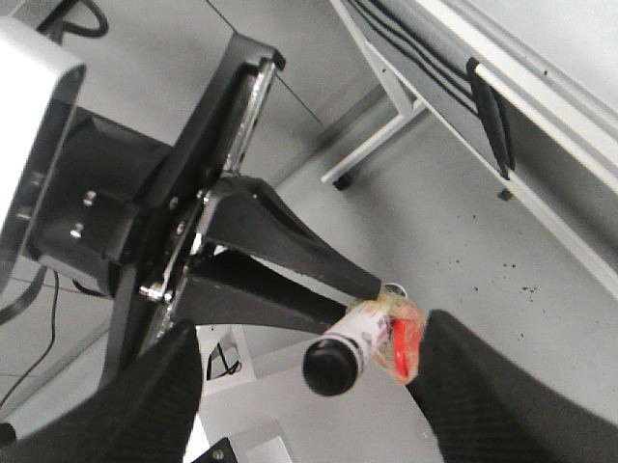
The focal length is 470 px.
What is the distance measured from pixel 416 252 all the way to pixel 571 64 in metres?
0.94

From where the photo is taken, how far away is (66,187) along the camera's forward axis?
170 millimetres

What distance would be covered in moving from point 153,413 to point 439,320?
0.06 meters

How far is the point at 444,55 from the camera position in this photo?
506 millimetres

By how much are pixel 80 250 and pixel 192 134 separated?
5.7 cm

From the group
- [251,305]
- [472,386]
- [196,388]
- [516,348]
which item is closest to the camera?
[472,386]

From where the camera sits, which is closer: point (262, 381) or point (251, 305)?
point (251, 305)

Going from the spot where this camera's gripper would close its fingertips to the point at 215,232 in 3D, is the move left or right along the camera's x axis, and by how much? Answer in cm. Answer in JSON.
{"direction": "left", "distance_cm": 3.6}

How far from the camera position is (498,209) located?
3.768 ft

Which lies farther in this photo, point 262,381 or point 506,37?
point 262,381

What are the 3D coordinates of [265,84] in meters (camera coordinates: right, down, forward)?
(-0.019, -0.054, 0.187)

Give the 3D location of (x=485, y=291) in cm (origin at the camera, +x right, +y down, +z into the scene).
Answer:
(39.8, 16.3, 109.9)

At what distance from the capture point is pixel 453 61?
1.620ft

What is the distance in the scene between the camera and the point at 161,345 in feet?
0.32

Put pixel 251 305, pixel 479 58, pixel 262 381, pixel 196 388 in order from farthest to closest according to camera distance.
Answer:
pixel 262 381 > pixel 479 58 > pixel 251 305 > pixel 196 388

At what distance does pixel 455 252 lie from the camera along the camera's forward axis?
1.16 metres

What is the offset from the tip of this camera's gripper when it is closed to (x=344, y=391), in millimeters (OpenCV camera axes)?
(8, 15, 15)

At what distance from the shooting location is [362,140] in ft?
4.52

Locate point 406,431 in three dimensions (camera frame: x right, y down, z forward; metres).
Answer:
(0.186, 0.420, 0.951)

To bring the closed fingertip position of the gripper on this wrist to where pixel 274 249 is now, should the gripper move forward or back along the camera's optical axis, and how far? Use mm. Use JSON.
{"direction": "forward", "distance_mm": 53}

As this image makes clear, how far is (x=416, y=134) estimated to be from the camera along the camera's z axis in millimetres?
1320

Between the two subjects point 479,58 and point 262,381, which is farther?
point 262,381

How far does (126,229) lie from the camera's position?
0.513 feet

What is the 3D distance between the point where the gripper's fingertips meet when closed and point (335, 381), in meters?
0.02

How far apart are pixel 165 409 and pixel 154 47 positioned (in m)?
0.95

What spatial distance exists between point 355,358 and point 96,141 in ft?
0.40

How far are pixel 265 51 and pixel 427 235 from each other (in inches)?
42.49
